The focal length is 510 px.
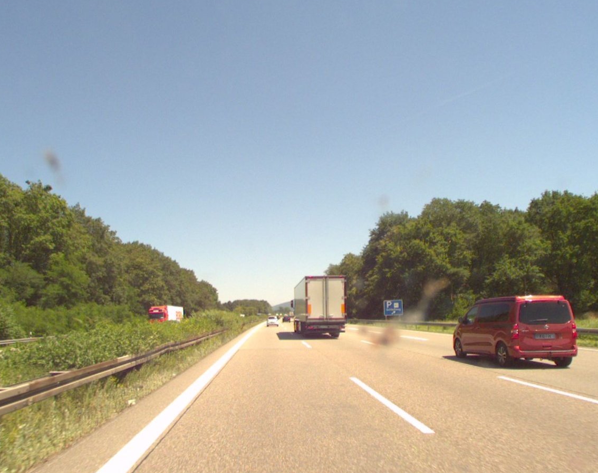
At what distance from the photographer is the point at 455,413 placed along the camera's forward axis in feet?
25.1

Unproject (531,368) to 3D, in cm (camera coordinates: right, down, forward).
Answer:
(619, 355, 1394)

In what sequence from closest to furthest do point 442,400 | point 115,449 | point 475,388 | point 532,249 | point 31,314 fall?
point 115,449, point 442,400, point 475,388, point 31,314, point 532,249

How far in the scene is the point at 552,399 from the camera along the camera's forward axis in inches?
349

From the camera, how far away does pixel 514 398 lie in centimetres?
899

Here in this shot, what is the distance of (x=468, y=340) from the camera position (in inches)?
677

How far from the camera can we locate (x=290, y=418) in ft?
24.2

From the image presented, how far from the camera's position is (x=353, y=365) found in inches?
596

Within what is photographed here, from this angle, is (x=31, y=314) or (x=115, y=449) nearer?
(x=115, y=449)

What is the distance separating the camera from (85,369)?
8.16m

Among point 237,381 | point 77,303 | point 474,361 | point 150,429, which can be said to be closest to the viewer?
point 150,429

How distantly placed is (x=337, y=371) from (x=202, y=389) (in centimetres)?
451

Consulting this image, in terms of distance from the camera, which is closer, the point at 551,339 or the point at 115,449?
the point at 115,449

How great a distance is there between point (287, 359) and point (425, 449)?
12.2m

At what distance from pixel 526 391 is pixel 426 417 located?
3602 mm

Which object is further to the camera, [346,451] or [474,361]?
[474,361]

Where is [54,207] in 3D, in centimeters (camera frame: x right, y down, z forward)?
(-3708, -419, 7559)

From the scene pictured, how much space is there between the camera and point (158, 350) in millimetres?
14602

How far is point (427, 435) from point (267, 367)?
29.5ft

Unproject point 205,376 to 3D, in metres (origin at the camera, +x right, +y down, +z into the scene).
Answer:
(-2.38, 3.49, 12.38)

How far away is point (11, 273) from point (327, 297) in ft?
171

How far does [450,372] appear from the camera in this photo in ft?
42.7

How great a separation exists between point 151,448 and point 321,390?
5.02 m
